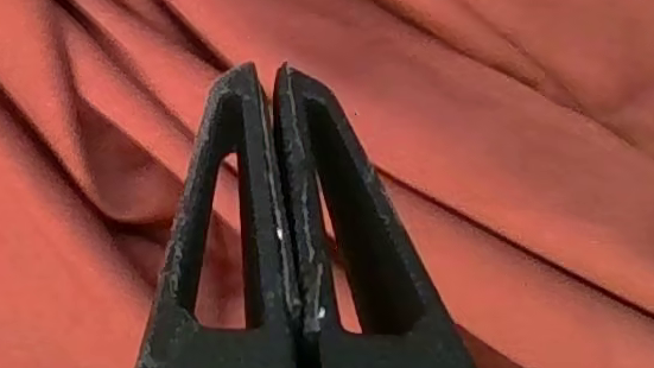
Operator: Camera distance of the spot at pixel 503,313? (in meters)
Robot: ~0.19m
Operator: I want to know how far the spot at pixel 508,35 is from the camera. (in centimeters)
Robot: ~20cm
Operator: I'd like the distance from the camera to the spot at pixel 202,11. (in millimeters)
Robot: ~189mm
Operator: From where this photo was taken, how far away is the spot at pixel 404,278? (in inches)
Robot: ~4in
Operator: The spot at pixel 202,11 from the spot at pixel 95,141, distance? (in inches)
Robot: ~2in
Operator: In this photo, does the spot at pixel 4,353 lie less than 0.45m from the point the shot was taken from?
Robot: yes
